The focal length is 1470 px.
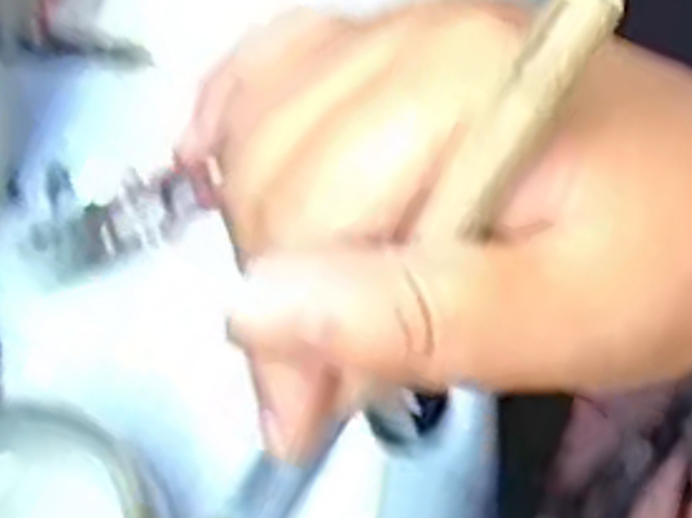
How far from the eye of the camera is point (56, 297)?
515 mm

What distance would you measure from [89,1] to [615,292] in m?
0.345

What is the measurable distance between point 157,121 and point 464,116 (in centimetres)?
30.6

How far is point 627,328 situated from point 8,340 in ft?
1.027

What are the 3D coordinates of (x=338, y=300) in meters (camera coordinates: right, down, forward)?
(-0.001, 0.006, 0.231)

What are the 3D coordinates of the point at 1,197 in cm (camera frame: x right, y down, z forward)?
(-11.8, -2.2, 52.7)

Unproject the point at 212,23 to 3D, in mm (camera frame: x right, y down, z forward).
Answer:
(-48, -85, 536)

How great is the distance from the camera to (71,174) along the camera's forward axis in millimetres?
530

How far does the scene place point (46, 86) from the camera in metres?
0.540

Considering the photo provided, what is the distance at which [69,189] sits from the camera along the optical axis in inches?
20.85

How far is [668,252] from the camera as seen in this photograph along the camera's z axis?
0.243 metres

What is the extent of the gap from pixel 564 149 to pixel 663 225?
0.021 metres

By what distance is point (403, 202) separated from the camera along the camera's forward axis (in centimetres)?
23.9

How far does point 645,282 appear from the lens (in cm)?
24.3

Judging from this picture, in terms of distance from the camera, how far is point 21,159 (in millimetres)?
531

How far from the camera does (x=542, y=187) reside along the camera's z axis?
0.795 ft

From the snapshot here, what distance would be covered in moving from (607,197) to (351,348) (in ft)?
0.165
